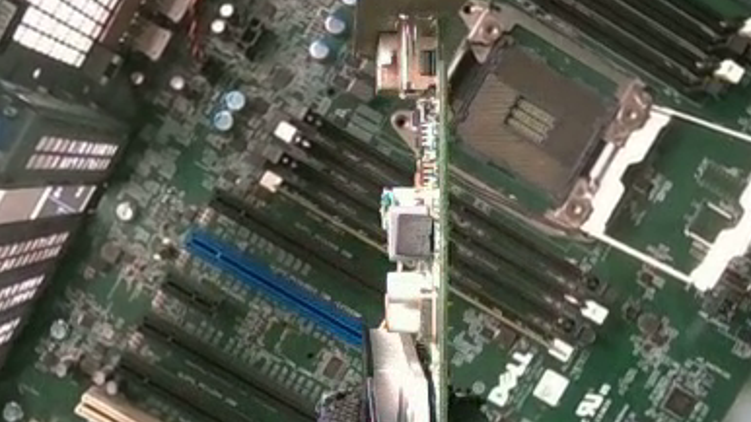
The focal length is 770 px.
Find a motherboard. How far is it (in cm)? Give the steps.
Location: (654, 181)
Opposite edges: (133, 76), (736, 393)
Size in pixels = √((736 − 133)² + (393 − 76)²) = 681 px
Physical size ≈ 29.4 cm
Distance from the camera = focal length × physical size / size in pixels = 770 × 29.4 / 681 = 33.2 cm
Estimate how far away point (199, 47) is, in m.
0.318
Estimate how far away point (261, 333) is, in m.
0.330
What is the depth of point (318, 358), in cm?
33.1
